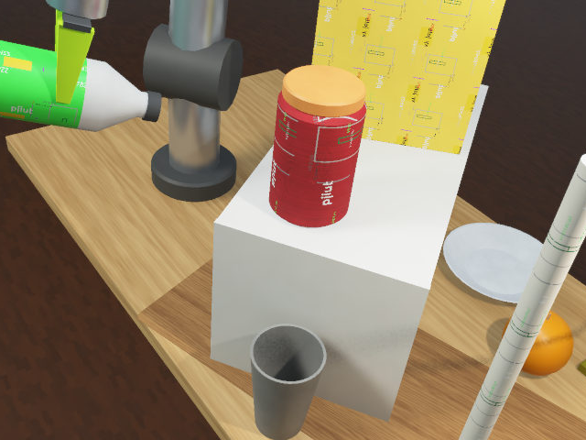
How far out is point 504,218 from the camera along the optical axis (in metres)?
2.628

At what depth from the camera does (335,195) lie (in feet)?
2.144

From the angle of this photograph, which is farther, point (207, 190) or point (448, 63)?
point (207, 190)

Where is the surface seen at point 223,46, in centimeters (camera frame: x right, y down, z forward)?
(-9.5, -23.8, 91.6)

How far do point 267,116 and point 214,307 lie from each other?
59.4 cm

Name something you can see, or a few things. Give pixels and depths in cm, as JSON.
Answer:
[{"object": "cup", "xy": [286, 363], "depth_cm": 73.2}, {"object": "jar", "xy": [316, 145], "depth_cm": 61.0}, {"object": "bottle", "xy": [33, 87], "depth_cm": 60.1}, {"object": "plate", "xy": [492, 258], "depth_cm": 99.2}]

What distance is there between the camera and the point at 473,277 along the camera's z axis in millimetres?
956

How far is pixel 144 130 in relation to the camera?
1.183 metres

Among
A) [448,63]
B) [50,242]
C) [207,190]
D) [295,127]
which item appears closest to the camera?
[295,127]

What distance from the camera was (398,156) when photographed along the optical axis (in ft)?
2.629

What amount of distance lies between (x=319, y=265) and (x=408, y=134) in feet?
0.802

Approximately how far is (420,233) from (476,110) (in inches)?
11.86

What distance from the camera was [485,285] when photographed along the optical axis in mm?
945

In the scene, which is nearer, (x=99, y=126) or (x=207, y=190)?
(x=99, y=126)

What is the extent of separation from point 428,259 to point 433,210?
0.275ft

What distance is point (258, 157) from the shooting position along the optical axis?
115.2 centimetres

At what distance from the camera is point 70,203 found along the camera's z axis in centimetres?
100.7

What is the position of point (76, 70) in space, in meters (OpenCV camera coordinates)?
(-0.191, -0.132, 0.593)
